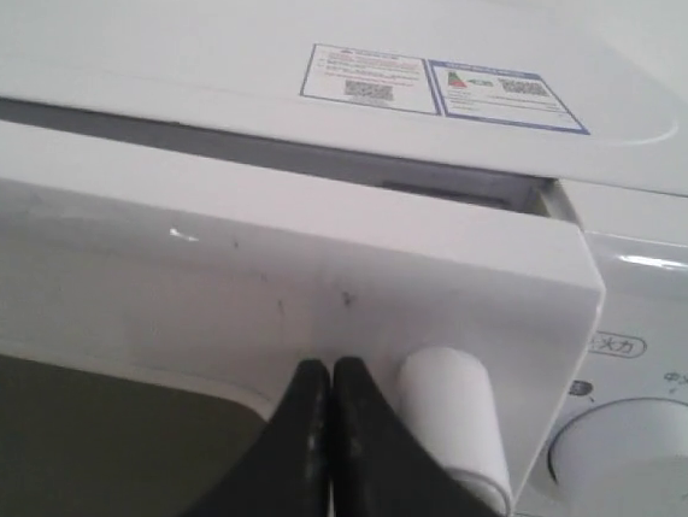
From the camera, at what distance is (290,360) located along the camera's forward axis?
0.125 meters

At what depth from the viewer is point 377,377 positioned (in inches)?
4.91

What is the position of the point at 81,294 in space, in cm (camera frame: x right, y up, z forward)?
(-5.4, -0.7, 12.3)

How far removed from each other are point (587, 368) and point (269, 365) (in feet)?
0.271

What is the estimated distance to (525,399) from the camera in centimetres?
12.4

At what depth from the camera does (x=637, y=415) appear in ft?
0.514

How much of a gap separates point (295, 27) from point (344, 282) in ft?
0.572

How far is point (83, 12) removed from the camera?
228mm

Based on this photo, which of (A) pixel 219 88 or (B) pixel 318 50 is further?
(B) pixel 318 50

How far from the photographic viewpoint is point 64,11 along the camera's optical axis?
22.6 cm

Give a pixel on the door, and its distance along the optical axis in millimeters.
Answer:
(189, 281), 118 millimeters

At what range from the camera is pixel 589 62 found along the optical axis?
0.266m

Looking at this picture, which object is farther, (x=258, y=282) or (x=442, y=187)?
(x=442, y=187)

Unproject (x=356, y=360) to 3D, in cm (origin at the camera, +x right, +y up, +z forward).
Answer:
(0.2, -2.0, 11.5)

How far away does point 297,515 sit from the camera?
0.068 meters

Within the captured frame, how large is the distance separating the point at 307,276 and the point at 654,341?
0.091 meters

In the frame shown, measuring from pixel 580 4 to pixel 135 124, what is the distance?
360mm
